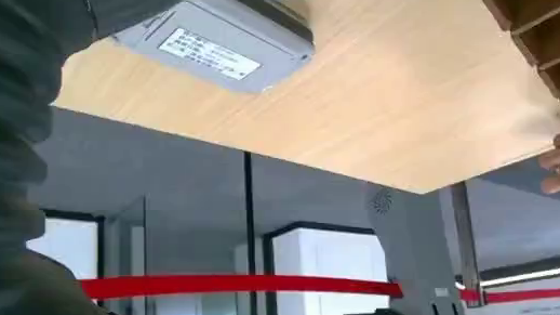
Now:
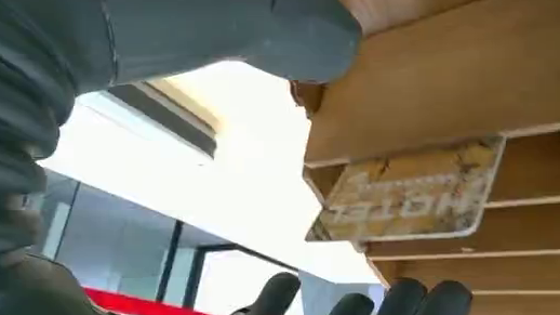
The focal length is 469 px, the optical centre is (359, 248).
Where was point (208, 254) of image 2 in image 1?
[274, 240]
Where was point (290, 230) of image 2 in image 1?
[378, 133]
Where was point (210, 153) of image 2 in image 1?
[310, 41]
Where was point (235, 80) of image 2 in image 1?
out of view
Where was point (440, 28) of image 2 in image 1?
out of view
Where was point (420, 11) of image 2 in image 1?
out of view
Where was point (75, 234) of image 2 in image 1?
[154, 250]
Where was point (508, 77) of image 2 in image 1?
out of view
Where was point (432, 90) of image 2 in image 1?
out of view
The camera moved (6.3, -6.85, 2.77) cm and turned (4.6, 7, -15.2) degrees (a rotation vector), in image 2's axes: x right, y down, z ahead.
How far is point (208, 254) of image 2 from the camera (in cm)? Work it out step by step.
Same point in image 1: (274, 240)
Lens distortion: small
With the camera's turn undone = (274, 240) rotated by (-4.6, -7, 15.2) degrees = (214, 247)
Shift in y = 247 - 254 = -7 px, too small to triangulate
Depth by eye: about 391.8 cm
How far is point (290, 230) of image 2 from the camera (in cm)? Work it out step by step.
Same point in image 1: (378, 133)
Lens distortion: small
With the camera's turn undone = (378, 133) rotated by (-4.6, -7, 15.2) degrees = (346, 173)
Shift in y = 173 - 230 = -57 px
Pixels from centre = 173 - 248 = -75 px
Depth = (focal length * move down - pixels from centre * move ahead) / shift = (469 * (-6.85) - (-75) * 2.77) / (-57) = (-3212.65 - (-207.75)) / (-57) = -3004.9 / (-57) = 52.7 cm
